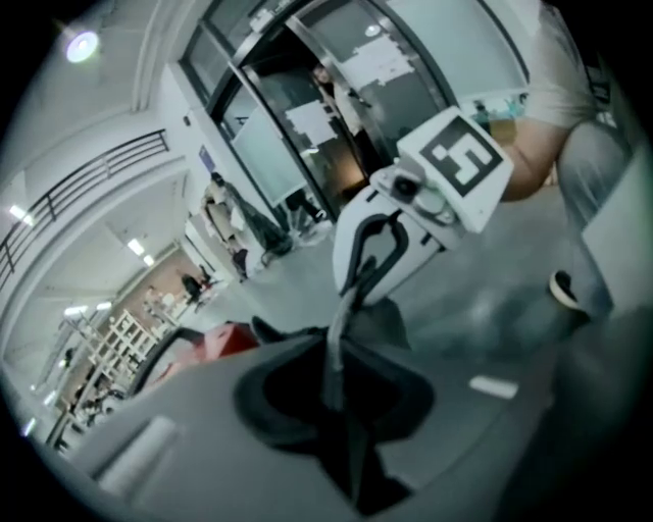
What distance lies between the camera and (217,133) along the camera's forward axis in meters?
1.613

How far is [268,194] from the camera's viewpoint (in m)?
2.080

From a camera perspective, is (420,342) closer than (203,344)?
No

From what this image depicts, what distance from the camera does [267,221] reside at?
6.281 feet

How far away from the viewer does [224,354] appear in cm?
9.9

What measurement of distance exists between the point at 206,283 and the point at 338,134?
440.2 cm

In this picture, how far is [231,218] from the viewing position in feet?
6.265

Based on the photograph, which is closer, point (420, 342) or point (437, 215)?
point (437, 215)

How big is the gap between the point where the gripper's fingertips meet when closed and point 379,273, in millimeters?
66

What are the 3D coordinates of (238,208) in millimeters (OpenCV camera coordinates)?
(-1081, -632, 1668)

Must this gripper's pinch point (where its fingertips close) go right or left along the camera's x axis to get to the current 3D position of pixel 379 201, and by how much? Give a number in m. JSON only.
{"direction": "right", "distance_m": 0.041}

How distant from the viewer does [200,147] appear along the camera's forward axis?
65.57 inches

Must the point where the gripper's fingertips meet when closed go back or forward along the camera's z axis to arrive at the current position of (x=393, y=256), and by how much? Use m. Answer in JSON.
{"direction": "forward", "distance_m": 0.032}

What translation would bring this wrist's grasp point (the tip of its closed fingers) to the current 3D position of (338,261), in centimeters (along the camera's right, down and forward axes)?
(0.2, -5.2, 3.9)

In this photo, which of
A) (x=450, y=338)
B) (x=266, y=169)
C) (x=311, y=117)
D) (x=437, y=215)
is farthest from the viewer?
(x=266, y=169)

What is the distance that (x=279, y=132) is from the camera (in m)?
1.318

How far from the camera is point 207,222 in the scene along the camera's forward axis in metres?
1.973

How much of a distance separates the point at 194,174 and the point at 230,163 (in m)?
1.124

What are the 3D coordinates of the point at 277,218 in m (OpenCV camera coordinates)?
(-0.744, -0.618, 2.173)

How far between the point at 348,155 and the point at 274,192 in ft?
3.654

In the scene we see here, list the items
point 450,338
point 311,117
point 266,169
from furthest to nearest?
point 266,169, point 311,117, point 450,338

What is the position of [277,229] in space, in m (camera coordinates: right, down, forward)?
(-0.673, -0.410, 1.983)

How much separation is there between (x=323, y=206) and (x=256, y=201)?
1036 mm

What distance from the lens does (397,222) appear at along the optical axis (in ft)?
0.448

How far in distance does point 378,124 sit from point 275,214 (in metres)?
1.726

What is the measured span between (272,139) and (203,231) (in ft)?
6.206

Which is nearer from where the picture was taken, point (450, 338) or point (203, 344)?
point (203, 344)
